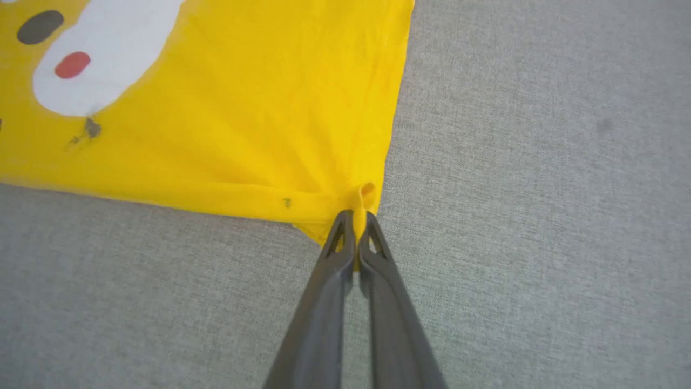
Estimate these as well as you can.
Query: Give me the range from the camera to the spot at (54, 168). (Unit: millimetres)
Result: Depth: 131 mm.
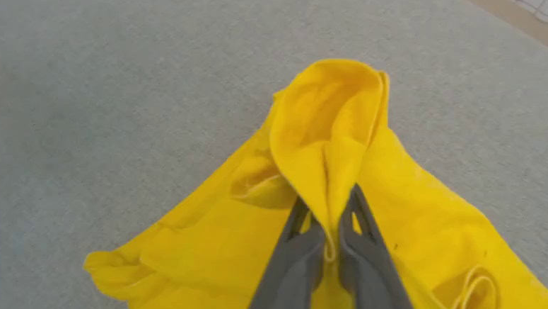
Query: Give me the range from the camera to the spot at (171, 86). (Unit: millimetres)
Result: Depth: 285 mm.
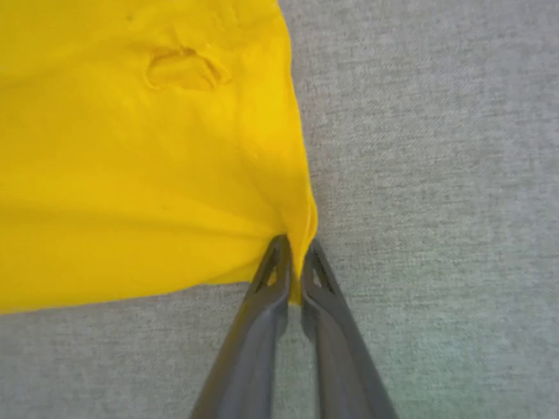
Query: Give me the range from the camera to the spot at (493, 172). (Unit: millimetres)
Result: Depth: 87 mm.
